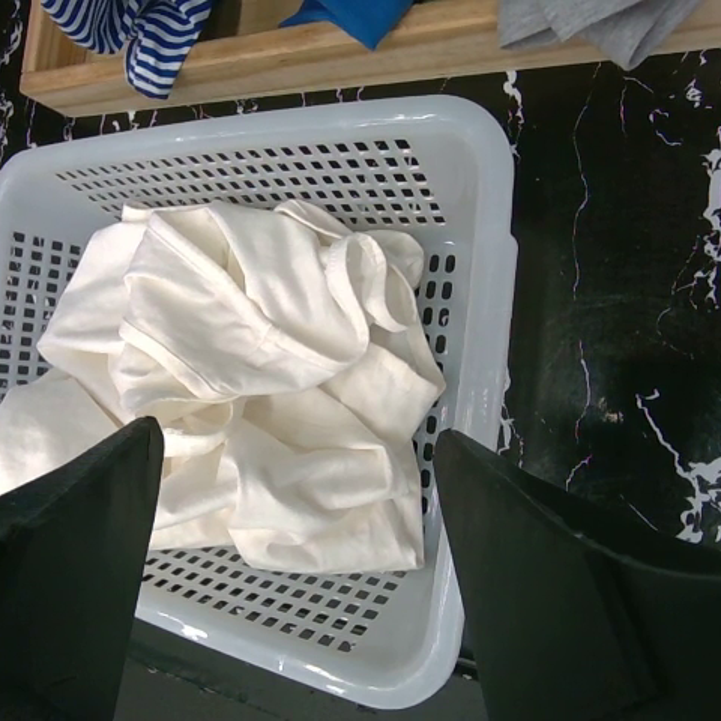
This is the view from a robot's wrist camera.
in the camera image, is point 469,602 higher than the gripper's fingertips no
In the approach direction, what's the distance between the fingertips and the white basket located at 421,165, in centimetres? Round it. approximately 18 centimetres
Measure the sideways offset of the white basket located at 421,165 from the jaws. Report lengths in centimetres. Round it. right: 6 centimetres
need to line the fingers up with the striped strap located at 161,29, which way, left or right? left
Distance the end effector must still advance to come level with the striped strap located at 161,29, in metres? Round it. approximately 0.34 metres
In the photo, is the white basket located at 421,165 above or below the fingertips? above
